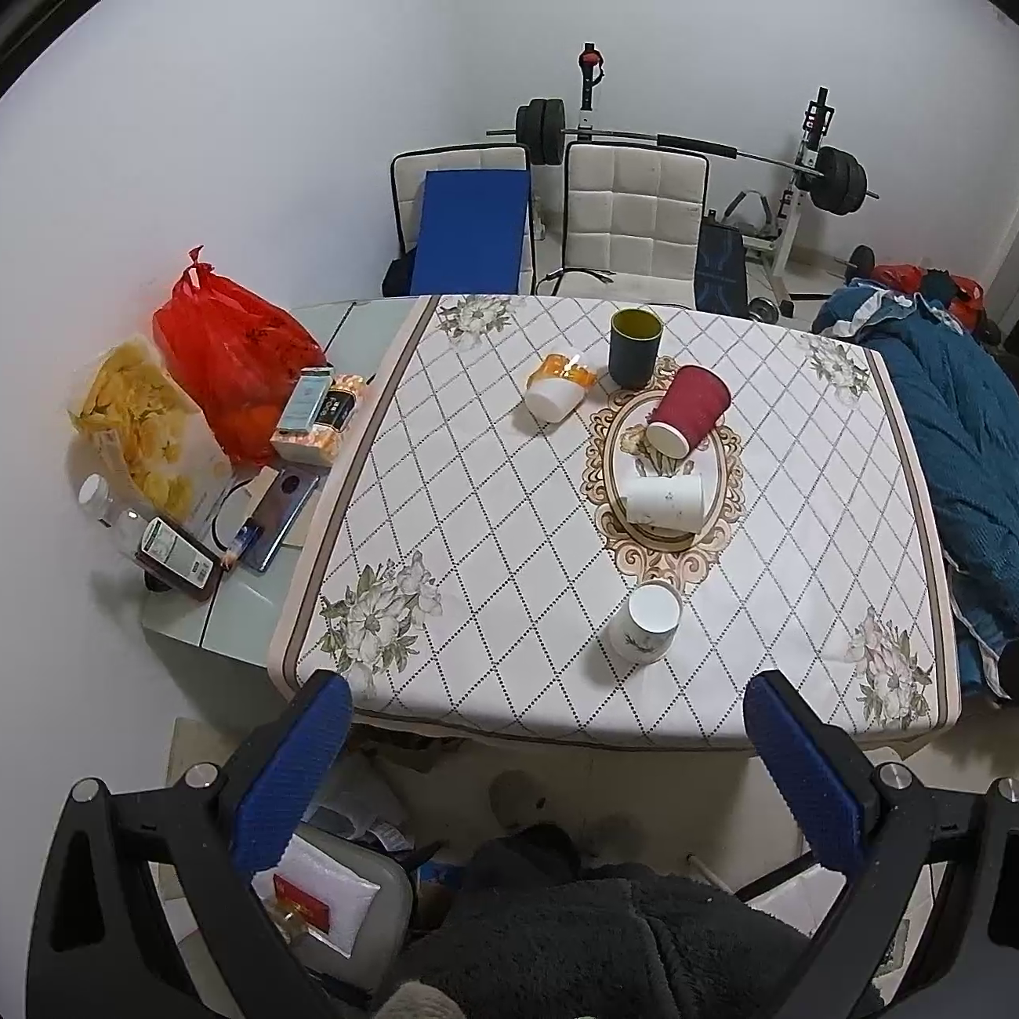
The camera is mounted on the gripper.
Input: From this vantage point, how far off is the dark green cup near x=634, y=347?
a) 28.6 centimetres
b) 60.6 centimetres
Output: b
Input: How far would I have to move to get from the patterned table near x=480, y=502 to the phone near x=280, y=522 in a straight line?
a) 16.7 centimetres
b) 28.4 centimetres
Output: b
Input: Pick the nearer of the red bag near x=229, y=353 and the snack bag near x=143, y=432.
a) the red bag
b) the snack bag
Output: b
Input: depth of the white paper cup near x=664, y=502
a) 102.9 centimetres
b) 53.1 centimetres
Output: b
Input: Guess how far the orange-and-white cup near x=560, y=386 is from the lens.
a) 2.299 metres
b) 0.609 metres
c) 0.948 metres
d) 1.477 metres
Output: b
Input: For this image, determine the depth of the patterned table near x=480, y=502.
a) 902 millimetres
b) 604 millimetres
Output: b
